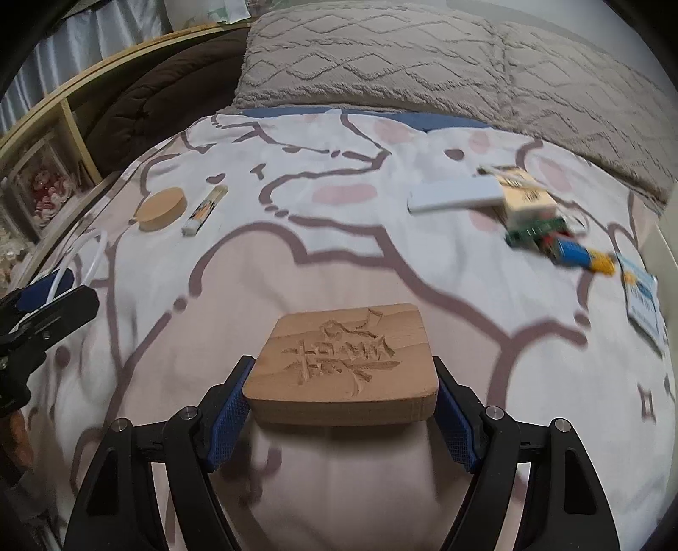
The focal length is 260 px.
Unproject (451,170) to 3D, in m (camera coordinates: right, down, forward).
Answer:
(0.118, -0.131, 0.242)

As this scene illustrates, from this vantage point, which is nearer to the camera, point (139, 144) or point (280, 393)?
point (280, 393)

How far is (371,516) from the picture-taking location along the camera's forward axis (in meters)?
0.08

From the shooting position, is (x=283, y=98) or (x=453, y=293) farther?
(x=283, y=98)

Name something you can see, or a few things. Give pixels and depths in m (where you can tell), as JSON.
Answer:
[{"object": "white flat box", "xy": [453, 195], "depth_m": 0.194}, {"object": "carved wooden block", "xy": [339, 364], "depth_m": 0.100}, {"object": "green clip", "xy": [536, 231], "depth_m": 0.153}, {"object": "disc", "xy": [163, 208], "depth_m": 0.232}, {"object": "card", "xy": [642, 299]}, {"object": "yellow packet", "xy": [525, 197], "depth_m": 0.167}]

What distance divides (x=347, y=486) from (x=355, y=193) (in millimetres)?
223

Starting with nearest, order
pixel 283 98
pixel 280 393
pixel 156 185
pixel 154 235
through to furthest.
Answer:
pixel 280 393, pixel 154 235, pixel 156 185, pixel 283 98

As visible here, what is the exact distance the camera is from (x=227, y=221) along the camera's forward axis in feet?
0.73

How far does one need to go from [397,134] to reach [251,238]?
24.9 centimetres

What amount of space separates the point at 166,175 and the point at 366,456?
1.397 ft

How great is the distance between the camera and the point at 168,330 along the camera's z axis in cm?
14.9

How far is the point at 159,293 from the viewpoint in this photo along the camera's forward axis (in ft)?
0.56

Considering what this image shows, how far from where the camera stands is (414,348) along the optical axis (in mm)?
101

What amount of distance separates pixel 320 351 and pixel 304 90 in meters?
0.59

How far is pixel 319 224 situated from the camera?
0.670 feet

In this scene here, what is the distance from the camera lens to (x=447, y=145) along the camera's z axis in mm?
267

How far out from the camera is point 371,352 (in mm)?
103

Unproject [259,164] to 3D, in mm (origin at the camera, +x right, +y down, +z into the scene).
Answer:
(-102, -158, 286)
